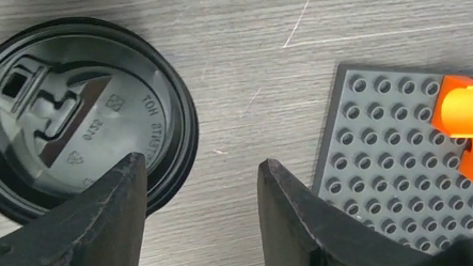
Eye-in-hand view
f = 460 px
Prompt: Measure the sideways offset of the round black plastic lid @ [75, 98] from the jaws. [m] A rough figure will do. Leave out the unit. Count right as positive.
Response: -0.05

Prompt: Advance the TCP 0.06m along its approach direction: would it remain short of the round black plastic lid @ [75, 98]?
Response: No

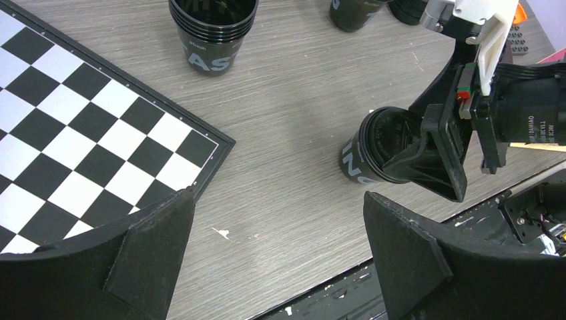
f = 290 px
Prompt: Measure the sideways offset of the checkerboard @ [105, 148] from the jaws. [m] A rough figure will do. Leave out the unit. Positive means right.
Response: -0.19

Prompt: Advance the TCP 0.2m along its approach direction: would it remain short of the checkerboard @ [105, 148]?
Response: No

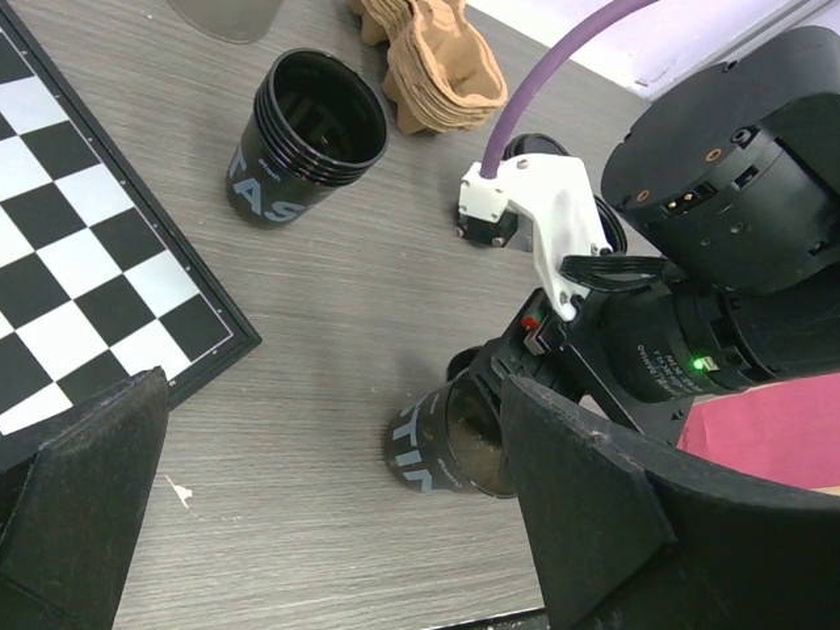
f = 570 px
Prompt: Measure the sideways offset of the chessboard @ [0, 281] from the jaws. [m] A rough figure will do. Leave out the unit. Count right as positive.
Response: -0.19

Prompt: Advance the TCP 0.4m along its approach direction: would it remain short of the black cup @ [316, 127]?
Response: No

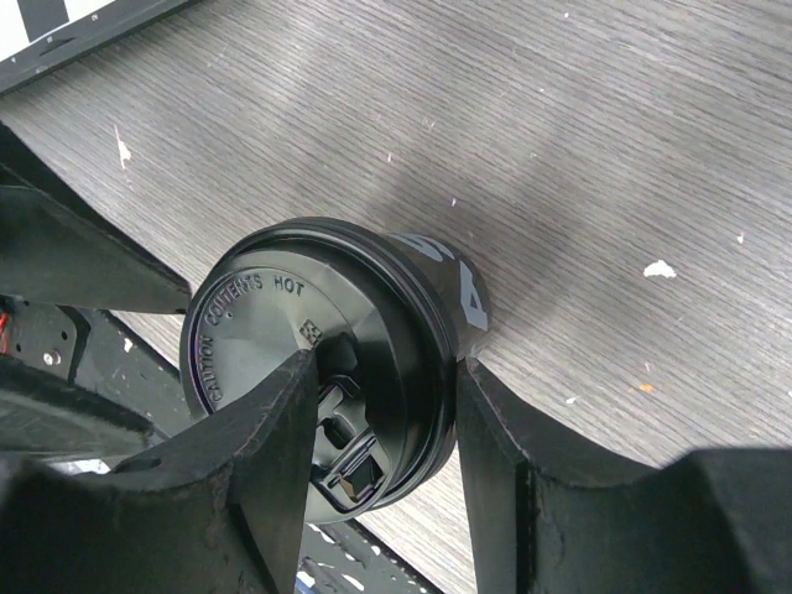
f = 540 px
Prompt: Measure the sideways offset of the chessboard @ [8, 37] from the jaws. [m] A rough figure will do. Leave out the unit. Positive means right.
Response: -0.21

Prompt: Advance the TCP 0.4m along its approach direction: would it remain short of the chessboard @ [8, 37]?
Response: No

